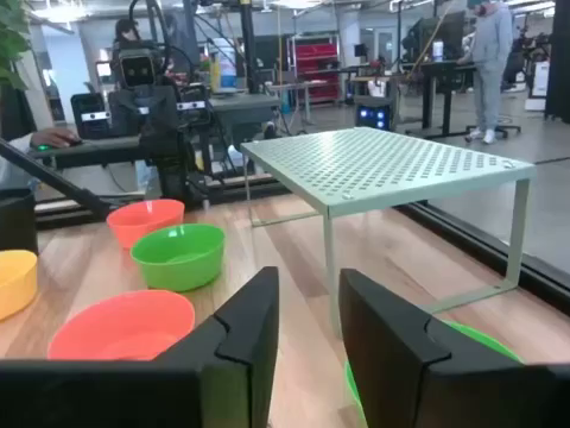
farther from lens, point (372, 347) or point (517, 67):
point (517, 67)
lens-to-point (360, 383) distance:
88 mm
camera-to-point (331, 333) distance:
364 mm
line length point (372, 232) to point (372, 347):
502 mm
